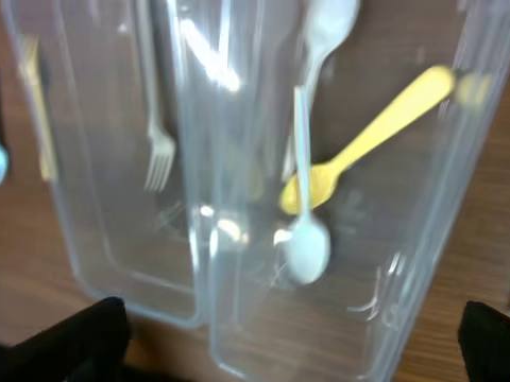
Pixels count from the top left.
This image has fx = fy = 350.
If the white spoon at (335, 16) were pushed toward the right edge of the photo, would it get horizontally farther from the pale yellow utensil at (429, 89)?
No.
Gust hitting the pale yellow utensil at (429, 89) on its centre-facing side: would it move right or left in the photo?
Right.
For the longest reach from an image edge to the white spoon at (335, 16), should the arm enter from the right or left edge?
Left.
